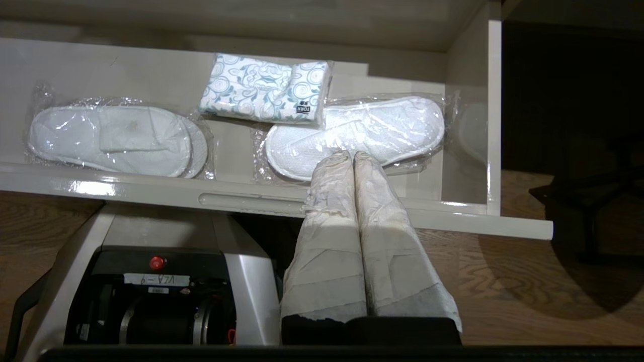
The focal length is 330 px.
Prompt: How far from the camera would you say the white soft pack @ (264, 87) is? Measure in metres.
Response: 0.501 metres

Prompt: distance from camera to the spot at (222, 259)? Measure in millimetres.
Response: 639 millimetres

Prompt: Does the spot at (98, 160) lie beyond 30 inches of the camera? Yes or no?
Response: No

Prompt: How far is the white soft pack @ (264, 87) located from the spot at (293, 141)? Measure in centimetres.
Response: 9.6 centimetres

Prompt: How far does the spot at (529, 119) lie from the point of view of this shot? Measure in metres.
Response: 0.948 metres

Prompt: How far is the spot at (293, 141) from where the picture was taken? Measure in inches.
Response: 19.5 inches

